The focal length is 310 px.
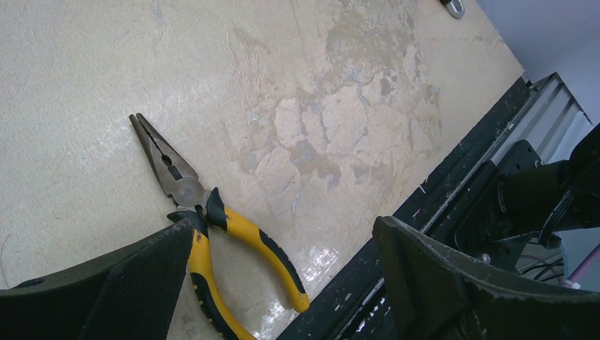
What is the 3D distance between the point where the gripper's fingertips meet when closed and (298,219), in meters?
0.077

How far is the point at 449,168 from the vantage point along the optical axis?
0.312 m

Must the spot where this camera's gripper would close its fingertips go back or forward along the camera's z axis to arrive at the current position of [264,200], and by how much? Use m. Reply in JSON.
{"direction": "forward", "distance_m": 0.069}

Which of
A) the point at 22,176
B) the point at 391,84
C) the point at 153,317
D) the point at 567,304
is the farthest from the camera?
the point at 391,84

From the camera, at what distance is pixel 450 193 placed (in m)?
0.302

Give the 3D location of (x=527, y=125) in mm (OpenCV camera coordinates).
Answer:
(293, -60, 396)

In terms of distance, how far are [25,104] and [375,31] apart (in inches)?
11.85

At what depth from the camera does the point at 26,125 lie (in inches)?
6.67

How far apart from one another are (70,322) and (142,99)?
168 mm

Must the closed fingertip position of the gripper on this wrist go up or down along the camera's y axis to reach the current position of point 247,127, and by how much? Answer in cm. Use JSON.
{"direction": "up", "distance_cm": 5.7}

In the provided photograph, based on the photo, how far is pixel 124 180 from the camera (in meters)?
0.182

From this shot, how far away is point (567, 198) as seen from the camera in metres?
0.250

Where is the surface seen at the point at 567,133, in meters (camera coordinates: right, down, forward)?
(0.376, -0.054, 0.431)

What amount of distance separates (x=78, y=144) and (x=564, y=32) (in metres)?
0.600

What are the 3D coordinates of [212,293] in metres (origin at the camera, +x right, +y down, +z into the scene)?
(-0.052, 0.069, 0.172)

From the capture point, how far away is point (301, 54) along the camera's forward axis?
0.888 feet

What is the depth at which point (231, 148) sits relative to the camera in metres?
0.218

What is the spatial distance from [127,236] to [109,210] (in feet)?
0.060

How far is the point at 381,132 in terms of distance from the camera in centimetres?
28.5

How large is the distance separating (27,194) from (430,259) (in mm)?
198

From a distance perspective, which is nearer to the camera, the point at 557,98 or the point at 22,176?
the point at 22,176

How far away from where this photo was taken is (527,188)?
278 mm

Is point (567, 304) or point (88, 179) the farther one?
point (88, 179)

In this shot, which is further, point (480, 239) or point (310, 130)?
point (480, 239)

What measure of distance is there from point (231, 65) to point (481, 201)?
0.264 meters

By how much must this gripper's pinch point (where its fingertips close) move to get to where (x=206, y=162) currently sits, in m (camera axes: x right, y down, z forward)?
(-0.059, -0.030, 0.059)

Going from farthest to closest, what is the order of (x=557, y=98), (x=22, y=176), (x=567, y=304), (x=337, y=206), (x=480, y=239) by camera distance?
(x=557, y=98) > (x=480, y=239) > (x=337, y=206) > (x=22, y=176) > (x=567, y=304)
